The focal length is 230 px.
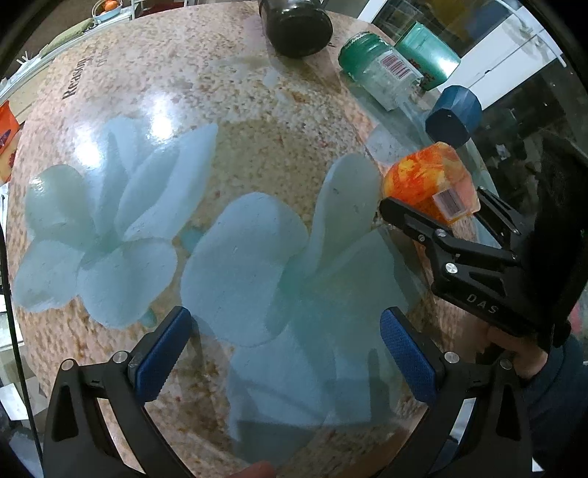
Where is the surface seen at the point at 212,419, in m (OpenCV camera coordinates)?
(-0.046, 0.105, 0.100)

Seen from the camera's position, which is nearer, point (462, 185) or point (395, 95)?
point (462, 185)

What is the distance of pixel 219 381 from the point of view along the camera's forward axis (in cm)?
10.8

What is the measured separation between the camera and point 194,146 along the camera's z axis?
0.431 ft

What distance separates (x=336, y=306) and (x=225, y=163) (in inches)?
4.58

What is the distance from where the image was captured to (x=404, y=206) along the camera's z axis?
0.129 m

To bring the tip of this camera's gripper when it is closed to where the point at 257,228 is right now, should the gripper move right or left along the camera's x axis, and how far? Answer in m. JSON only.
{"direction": "left", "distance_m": 0.019}

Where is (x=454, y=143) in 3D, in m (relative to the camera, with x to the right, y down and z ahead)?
(0.204, -0.124, 0.202)

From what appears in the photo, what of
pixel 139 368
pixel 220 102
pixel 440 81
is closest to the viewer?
pixel 139 368

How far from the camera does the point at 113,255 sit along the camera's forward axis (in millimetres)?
103

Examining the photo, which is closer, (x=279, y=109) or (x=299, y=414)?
(x=299, y=414)

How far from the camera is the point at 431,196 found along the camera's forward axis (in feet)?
0.401

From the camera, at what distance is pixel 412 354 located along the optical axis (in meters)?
0.073

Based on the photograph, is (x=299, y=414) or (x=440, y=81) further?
(x=440, y=81)

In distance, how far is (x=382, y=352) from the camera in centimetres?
14.1

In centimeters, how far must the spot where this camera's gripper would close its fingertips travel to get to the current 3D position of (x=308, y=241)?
4.0

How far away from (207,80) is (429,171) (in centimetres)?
18.6

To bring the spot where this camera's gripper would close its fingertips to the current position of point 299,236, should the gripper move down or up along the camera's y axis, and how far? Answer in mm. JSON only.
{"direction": "up", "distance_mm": 40}

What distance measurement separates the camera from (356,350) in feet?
0.445

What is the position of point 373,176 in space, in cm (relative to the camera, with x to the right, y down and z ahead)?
(6.9, -5.6, 17.1)

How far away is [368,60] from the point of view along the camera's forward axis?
0.508ft

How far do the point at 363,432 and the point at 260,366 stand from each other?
10.7cm

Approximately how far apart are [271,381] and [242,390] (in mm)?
18

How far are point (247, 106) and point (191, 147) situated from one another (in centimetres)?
5.7

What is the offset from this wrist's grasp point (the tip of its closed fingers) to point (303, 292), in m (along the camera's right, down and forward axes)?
(0.009, -0.006, 0.003)

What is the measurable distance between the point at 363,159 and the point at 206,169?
12.3cm

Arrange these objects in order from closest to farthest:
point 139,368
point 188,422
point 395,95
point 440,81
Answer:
1. point 139,368
2. point 188,422
3. point 395,95
4. point 440,81
